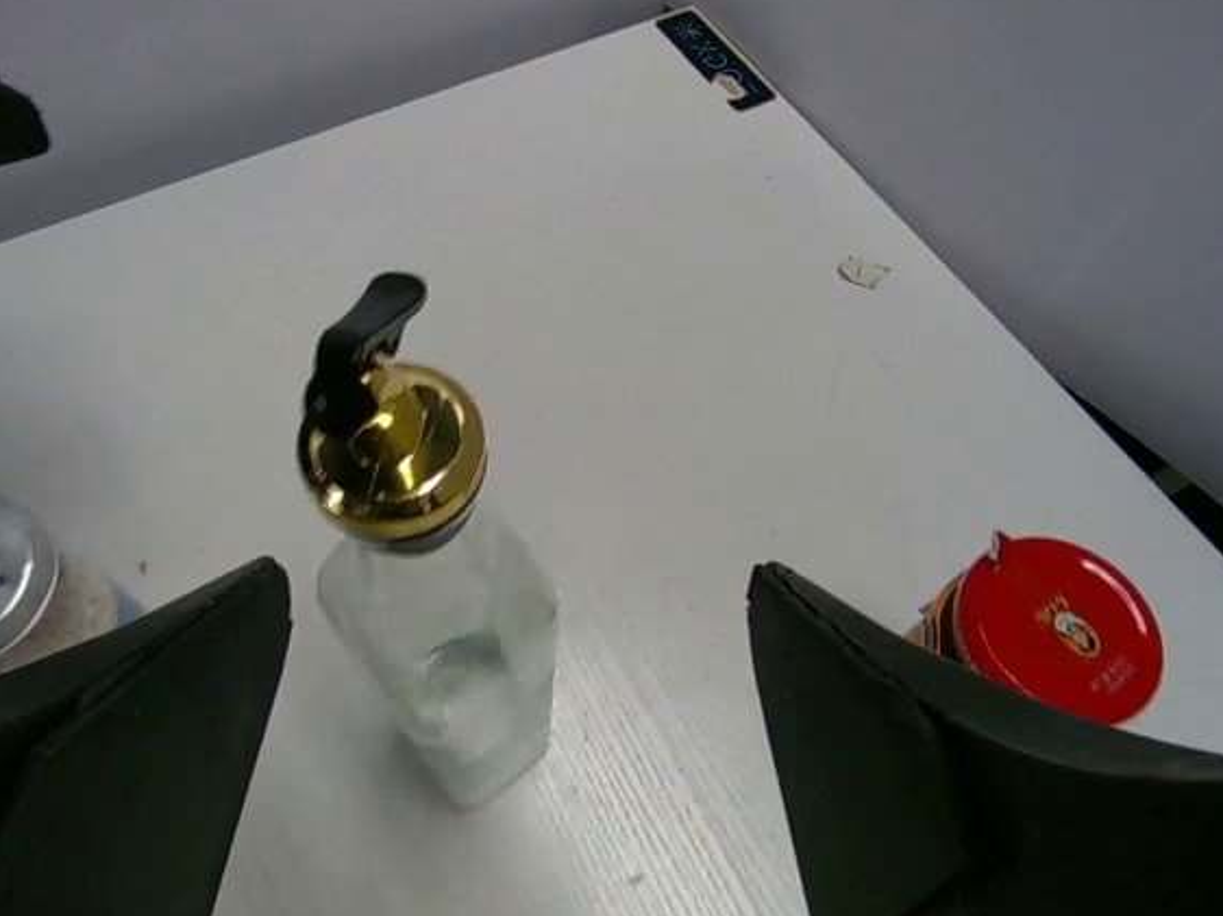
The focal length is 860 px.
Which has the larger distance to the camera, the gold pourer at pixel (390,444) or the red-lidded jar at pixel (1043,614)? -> The red-lidded jar sits farther back.
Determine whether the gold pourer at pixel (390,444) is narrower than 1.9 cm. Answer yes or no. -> No.
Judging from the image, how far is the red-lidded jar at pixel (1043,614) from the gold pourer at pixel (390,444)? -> My estimate is 235 mm.
